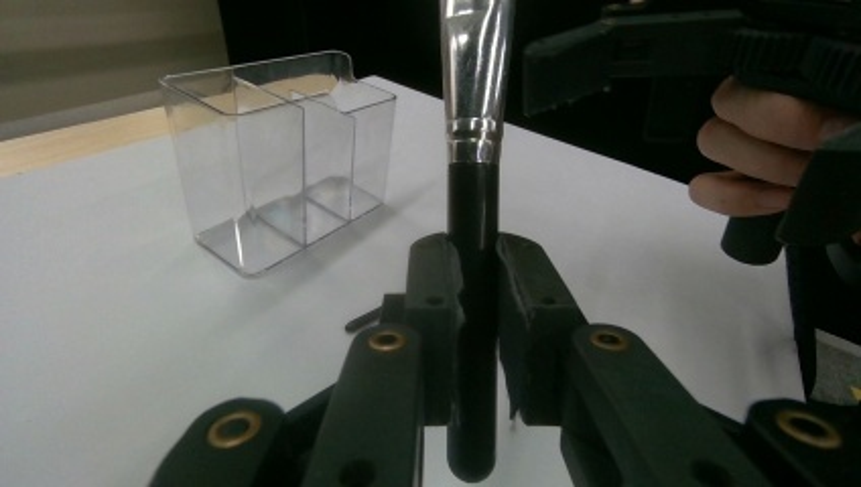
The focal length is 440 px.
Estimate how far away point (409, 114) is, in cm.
50.1
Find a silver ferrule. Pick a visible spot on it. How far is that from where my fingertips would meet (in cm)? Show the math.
Where the fingertips would meet: at (468, 273), depth ≈ 11.4 cm
Silver ferrule: at (476, 19), depth ≈ 8.5 cm
Ahead = object depth - fingertip depth = 8.5 - 11.4 = -2.9 cm
Right of the fingertips ≈ -0.1 cm
Down from the fingertips ≈ -5.1 cm
Total distance = √(ahead² + right² + down²) = √((-2.9)² + (-0.1)² + (-5.1)²) = 5.9 cm
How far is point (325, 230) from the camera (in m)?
0.29
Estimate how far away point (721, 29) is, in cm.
14.9
